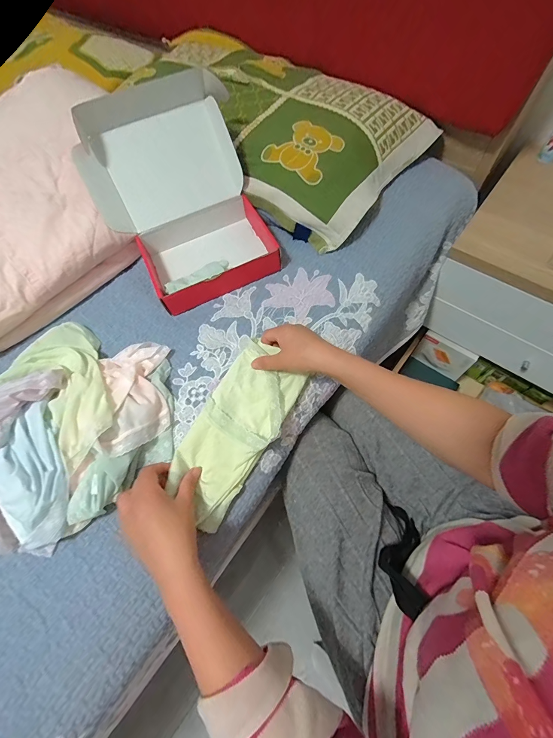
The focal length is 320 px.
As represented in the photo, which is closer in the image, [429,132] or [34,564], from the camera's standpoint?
[34,564]

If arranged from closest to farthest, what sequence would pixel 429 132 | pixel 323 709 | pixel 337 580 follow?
1. pixel 323 709
2. pixel 337 580
3. pixel 429 132

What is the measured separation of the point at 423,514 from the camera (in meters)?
0.448

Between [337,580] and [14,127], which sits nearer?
[337,580]

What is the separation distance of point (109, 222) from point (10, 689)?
57.9 centimetres

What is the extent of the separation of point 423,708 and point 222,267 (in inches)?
20.74

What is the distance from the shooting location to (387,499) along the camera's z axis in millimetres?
509

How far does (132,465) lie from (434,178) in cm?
75.5

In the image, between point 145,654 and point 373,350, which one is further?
point 373,350

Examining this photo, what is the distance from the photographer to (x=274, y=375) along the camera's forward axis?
0.445 metres

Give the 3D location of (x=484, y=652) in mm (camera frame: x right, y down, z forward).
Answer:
(137, 187, 209)

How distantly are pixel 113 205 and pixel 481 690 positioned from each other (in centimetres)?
67.3

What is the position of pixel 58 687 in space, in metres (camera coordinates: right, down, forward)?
(-0.218, 0.317, 0.317)

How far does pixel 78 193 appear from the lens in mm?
501

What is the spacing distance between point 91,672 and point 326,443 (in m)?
0.367

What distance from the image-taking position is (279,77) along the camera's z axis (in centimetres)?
60.5

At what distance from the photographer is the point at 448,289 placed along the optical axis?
66.2 centimetres

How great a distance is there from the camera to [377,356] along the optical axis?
683mm

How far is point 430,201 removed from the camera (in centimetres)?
62.0

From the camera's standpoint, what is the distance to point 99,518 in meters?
0.387

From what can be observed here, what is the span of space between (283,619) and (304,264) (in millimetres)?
769

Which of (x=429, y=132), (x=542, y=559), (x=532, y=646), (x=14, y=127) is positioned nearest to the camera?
(x=532, y=646)

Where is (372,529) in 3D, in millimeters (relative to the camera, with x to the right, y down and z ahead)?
(130, 217, 431)
